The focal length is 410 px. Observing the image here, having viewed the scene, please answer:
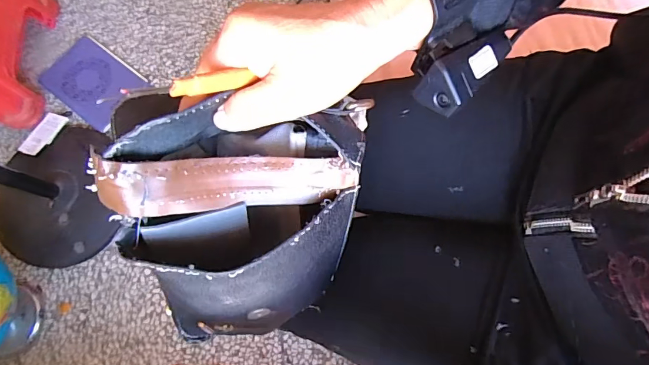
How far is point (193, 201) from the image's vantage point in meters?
0.25

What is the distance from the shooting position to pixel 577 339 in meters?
0.33

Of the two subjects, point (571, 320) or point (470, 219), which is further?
point (470, 219)

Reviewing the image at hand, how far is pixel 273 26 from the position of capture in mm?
213

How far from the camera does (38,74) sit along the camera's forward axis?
1.11 metres

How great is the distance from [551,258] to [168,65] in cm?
104.1

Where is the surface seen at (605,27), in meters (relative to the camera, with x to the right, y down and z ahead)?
(0.391, -0.215, 0.571)

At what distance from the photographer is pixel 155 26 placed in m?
1.13

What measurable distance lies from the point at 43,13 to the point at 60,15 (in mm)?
57

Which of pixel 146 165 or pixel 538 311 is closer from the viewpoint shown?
pixel 146 165

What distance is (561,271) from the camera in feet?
1.06

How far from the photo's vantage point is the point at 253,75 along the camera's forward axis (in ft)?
0.74

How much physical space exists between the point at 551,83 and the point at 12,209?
1.13 meters

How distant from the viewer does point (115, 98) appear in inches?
41.79

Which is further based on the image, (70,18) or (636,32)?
(70,18)

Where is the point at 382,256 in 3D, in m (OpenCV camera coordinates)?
(0.062, 0.078, 0.436)

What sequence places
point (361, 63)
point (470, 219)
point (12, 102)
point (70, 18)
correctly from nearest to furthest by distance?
point (361, 63)
point (470, 219)
point (12, 102)
point (70, 18)

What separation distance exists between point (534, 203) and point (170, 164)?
0.29m

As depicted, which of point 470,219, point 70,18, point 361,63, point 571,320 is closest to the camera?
point 361,63

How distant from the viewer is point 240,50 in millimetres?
218

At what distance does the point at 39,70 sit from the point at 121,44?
0.23m

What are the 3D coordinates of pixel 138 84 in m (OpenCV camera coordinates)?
(-0.495, -0.260, 1.092)

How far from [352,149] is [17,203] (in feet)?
3.36
